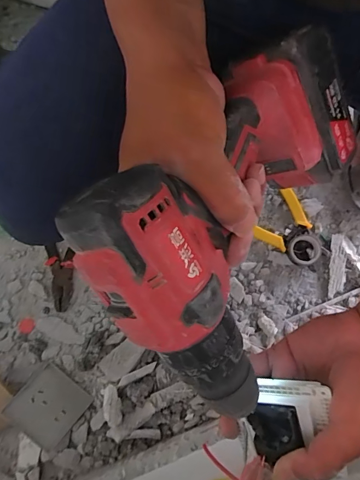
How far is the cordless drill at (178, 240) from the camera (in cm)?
26.8
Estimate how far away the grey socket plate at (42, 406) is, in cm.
53.3
